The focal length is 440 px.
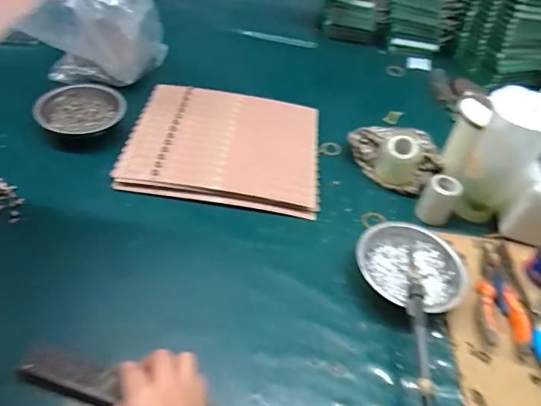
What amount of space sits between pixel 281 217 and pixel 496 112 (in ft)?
1.008

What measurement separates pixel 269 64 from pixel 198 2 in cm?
23.9

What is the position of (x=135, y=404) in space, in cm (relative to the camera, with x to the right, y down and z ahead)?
(-10.5, 15.6, 34.5)

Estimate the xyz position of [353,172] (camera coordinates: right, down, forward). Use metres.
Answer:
(0.132, -0.049, 0.706)

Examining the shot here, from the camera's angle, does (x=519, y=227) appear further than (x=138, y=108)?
No

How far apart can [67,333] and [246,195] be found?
280 mm

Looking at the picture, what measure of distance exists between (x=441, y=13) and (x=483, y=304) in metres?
0.700

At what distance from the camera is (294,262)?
0.558m

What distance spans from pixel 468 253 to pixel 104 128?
1.804ft

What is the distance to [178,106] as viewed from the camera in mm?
730

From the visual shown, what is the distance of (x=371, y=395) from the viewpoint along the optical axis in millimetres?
465

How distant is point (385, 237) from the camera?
0.585 meters

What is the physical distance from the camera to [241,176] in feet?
2.060

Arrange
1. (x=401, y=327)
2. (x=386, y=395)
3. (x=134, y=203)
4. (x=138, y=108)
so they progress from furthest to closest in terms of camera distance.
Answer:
1. (x=138, y=108)
2. (x=134, y=203)
3. (x=401, y=327)
4. (x=386, y=395)

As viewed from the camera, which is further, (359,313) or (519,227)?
(519,227)

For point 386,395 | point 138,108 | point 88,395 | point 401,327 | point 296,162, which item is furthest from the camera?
point 138,108

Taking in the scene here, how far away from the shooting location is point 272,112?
72.6cm

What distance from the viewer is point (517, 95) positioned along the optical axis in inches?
21.35

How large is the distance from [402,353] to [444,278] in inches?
4.62

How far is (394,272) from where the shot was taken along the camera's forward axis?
0.567m

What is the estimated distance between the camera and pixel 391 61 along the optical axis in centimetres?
99.3

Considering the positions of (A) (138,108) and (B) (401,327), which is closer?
(B) (401,327)

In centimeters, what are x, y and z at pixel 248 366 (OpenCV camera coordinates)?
(-2.3, 16.9, 46.0)
